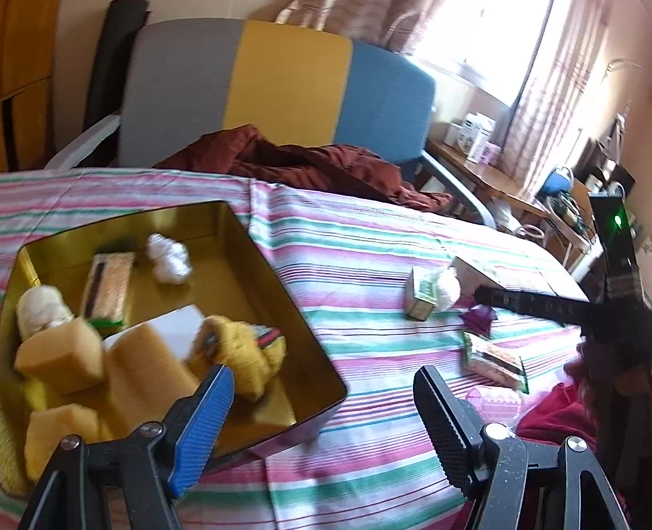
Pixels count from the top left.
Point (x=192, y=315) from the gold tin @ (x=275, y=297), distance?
approx. 80 mm
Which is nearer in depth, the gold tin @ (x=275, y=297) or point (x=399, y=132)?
the gold tin @ (x=275, y=297)
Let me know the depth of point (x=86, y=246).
approx. 276 mm
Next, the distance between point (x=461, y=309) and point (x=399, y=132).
approx. 852 mm
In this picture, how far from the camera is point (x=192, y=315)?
approx. 258 mm
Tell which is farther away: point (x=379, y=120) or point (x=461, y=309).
point (x=379, y=120)
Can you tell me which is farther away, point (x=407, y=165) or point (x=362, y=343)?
point (x=407, y=165)
